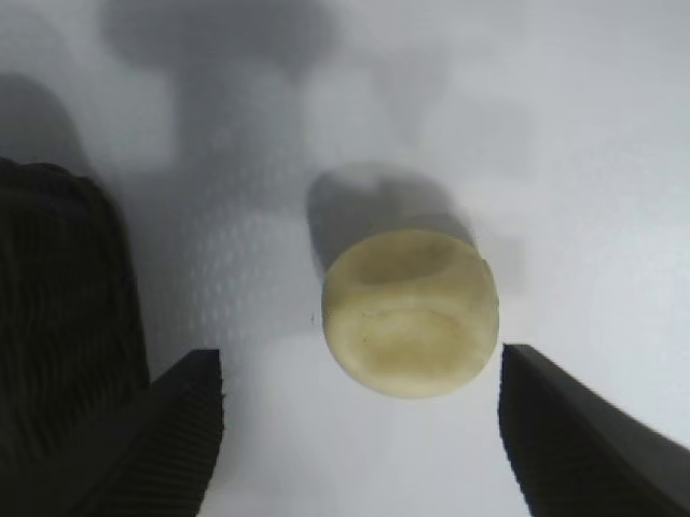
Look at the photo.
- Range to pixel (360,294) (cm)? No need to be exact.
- 20 cm
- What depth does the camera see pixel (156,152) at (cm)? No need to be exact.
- 28 cm
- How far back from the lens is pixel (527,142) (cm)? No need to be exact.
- 24 cm
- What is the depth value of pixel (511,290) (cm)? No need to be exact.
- 25 cm
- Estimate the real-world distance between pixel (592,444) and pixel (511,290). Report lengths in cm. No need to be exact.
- 17 cm
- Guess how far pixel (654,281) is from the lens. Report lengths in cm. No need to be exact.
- 23 cm
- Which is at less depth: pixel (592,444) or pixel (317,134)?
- pixel (592,444)
